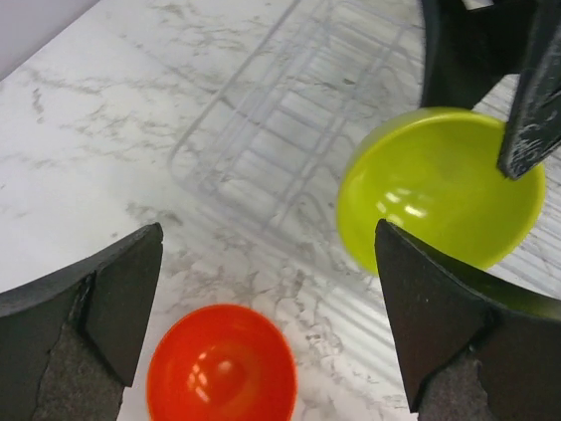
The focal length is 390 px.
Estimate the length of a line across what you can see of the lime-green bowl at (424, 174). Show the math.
True size ~ 10.6 cm
Edges: (339, 193), (544, 184)
Size in pixels = sqrt((544 - 339)**2 + (193 - 184)**2) = 205 px
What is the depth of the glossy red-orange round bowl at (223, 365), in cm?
29.7
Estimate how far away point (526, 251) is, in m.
0.39
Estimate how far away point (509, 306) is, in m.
0.07
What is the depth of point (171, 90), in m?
0.45
